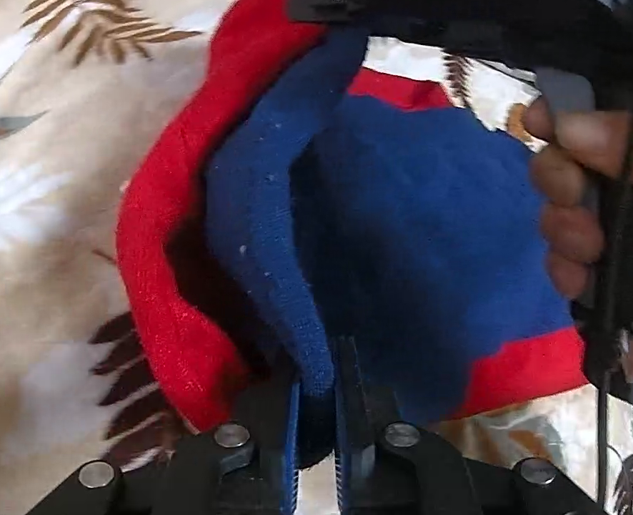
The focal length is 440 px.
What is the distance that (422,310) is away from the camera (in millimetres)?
219

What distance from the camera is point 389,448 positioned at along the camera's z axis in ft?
0.254

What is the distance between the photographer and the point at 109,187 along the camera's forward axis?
8.21 inches

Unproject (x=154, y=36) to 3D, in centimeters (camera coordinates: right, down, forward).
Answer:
(-11.9, -16.0, 27.7)

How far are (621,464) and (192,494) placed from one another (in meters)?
0.381

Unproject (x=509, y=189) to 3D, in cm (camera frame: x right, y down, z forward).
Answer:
(14.8, -5.0, 31.1)

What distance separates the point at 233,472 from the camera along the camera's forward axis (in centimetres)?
7.5

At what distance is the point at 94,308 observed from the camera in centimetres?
17.8

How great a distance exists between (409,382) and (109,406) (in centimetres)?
13.6

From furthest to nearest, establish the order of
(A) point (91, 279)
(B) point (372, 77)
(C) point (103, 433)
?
(B) point (372, 77) > (A) point (91, 279) > (C) point (103, 433)

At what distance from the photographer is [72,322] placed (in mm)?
170

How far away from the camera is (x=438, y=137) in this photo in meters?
0.310

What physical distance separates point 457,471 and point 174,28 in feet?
1.095

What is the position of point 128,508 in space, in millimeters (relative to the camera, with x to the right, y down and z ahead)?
(-33, 45, 64)

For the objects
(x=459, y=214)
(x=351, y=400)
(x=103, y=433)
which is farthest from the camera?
(x=459, y=214)

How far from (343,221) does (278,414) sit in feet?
0.479

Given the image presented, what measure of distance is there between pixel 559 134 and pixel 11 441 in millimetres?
224

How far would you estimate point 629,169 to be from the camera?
0.099m

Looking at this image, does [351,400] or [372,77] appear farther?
[372,77]

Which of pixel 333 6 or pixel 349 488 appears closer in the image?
pixel 349 488

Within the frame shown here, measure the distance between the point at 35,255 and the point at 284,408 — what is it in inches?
5.67

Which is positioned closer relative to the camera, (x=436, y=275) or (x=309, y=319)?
(x=309, y=319)

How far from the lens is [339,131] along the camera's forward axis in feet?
0.874
